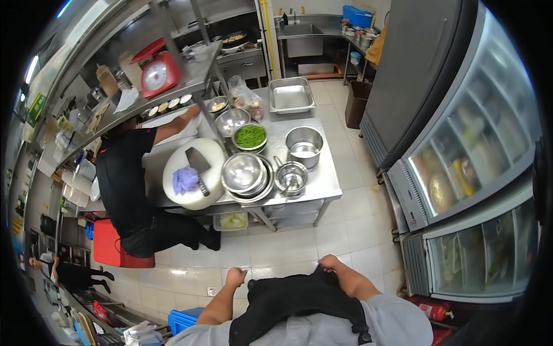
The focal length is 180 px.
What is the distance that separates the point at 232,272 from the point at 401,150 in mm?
1349

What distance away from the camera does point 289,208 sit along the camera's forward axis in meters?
1.21

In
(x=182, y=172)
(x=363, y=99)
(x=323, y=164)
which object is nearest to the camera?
(x=182, y=172)

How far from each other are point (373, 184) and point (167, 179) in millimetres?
1659

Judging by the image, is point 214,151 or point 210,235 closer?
point 214,151

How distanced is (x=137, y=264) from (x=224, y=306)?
153.9 centimetres

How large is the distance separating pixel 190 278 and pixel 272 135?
5.084 ft

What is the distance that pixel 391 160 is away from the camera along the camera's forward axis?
1224 millimetres

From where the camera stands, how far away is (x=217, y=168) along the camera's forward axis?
74.8cm

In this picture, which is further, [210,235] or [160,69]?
[210,235]

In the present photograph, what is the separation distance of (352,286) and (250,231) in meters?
1.17

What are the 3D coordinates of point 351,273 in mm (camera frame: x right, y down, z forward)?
(255, 321, 510)

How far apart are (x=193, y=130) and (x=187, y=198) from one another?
488mm

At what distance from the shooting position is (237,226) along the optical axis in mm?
1358

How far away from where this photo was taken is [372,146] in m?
1.44

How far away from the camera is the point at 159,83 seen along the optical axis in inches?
16.47

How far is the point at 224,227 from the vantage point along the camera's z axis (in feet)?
4.58

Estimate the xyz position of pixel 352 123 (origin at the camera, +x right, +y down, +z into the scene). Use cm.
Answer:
(82.1, -61.4, 173.5)

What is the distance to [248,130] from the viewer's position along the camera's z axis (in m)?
0.86

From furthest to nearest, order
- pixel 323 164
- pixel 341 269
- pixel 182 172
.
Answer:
pixel 323 164, pixel 182 172, pixel 341 269

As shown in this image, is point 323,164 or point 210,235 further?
point 210,235

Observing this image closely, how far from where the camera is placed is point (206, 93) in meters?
1.24

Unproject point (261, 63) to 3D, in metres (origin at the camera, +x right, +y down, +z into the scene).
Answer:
(-0.172, -1.348, 1.730)
